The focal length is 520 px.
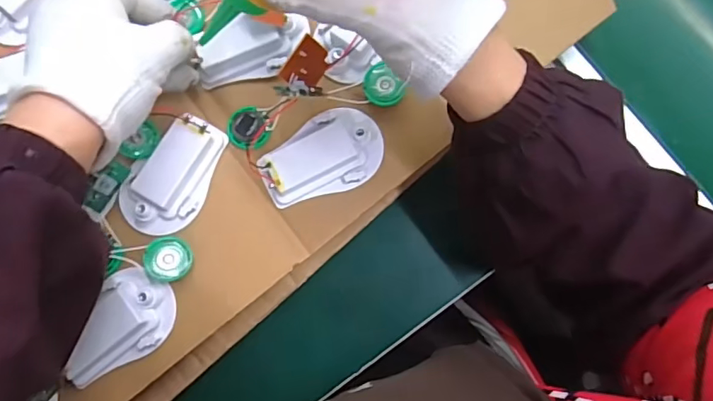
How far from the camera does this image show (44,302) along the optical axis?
0.740 feet

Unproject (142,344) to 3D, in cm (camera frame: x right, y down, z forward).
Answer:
(-13.1, 8.8, 32.1)

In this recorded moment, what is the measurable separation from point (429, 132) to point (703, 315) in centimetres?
18.0

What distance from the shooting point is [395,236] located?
363 mm

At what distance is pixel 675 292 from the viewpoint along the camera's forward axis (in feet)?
0.93

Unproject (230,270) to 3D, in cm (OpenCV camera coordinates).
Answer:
(-8.0, 4.5, 33.1)

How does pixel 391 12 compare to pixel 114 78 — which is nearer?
pixel 391 12

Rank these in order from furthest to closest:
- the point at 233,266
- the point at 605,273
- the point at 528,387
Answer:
1. the point at 233,266
2. the point at 605,273
3. the point at 528,387

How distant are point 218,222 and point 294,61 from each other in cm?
11.3

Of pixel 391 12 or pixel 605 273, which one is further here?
pixel 605 273

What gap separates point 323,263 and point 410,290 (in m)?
0.06

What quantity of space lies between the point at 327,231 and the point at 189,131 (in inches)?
4.25

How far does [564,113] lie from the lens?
0.831 ft

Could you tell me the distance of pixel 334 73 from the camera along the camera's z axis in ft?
1.15

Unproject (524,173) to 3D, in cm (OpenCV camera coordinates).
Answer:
(8.4, -1.3, 26.0)

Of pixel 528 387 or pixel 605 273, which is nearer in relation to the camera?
pixel 528 387

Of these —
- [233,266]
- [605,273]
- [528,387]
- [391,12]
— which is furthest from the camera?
[233,266]

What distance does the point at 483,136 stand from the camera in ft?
0.88

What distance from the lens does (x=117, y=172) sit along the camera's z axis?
31.4cm

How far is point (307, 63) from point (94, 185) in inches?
5.75

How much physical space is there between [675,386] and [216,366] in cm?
27.4

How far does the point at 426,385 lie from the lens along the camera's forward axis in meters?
0.28

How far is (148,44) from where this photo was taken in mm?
274
